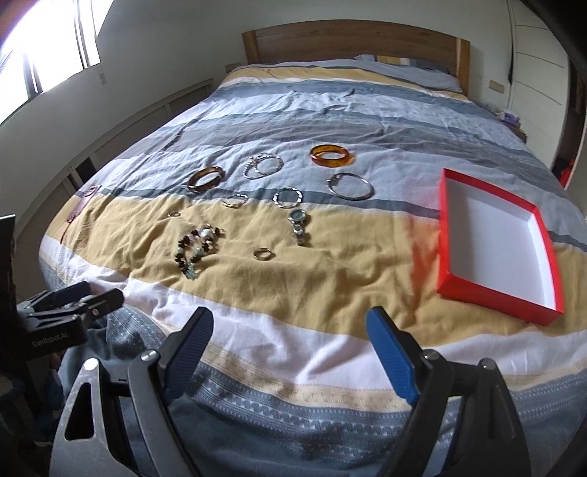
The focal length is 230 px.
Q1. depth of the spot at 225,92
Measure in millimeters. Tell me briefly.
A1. The spot at 225,92 appears at a camera distance of 1084 mm.

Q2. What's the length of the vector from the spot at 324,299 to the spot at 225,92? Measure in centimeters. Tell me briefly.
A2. The spot at 324,299 and the spot at 225,92 are 138.1 cm apart.

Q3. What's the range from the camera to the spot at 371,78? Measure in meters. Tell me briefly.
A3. Seen from the camera, the spot at 371,78 lies at a depth of 0.992 m.

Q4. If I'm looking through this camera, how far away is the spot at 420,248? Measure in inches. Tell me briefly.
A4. From where the picture was taken, the spot at 420,248 is about 9.2 in away.

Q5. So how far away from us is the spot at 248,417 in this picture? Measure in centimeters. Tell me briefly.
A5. From the viewpoint of this photo, the spot at 248,417 is 13.9 cm away.

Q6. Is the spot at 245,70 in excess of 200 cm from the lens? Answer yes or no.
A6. no

